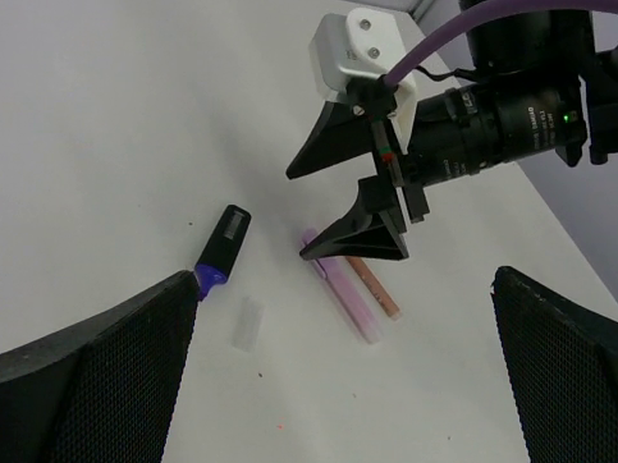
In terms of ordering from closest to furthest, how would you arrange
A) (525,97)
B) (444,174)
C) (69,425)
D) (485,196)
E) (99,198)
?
(69,425)
(525,97)
(444,174)
(99,198)
(485,196)

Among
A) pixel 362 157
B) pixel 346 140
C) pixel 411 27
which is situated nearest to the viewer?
pixel 346 140

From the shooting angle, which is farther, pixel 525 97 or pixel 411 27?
pixel 411 27

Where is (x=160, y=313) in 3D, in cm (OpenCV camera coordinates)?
(-3.6, 2.0, 12.5)

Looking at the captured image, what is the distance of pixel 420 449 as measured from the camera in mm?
411

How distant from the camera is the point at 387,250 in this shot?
1.150 feet

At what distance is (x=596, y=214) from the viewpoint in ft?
2.46

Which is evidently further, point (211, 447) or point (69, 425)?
point (211, 447)

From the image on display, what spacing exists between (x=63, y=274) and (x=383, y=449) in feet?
0.89

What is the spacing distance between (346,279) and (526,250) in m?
0.32

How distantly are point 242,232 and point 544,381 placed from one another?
0.34 meters

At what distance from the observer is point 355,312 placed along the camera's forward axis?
0.45m

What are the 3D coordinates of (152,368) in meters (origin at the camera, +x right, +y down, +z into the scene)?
(-0.036, 0.032, 0.120)

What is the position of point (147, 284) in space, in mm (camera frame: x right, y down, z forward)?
(-118, 39, 380)

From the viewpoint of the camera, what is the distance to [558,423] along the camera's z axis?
100mm

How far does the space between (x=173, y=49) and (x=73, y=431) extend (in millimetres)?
511

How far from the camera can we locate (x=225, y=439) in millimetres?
347

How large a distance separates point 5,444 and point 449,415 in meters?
0.43

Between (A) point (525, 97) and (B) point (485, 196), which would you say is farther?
(B) point (485, 196)

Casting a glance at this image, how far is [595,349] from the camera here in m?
0.08

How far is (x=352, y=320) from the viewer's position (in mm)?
448

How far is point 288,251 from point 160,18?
0.992 ft

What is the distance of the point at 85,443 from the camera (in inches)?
3.59
